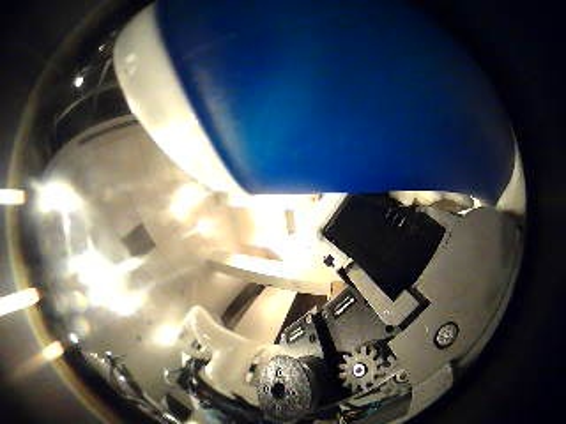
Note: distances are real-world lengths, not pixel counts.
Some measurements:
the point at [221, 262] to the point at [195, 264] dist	60 cm
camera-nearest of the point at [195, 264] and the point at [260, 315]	the point at [195, 264]
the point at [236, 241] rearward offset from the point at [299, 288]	127 cm
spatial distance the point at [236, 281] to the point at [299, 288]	204 cm
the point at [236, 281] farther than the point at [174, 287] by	152 cm
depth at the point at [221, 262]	278 cm
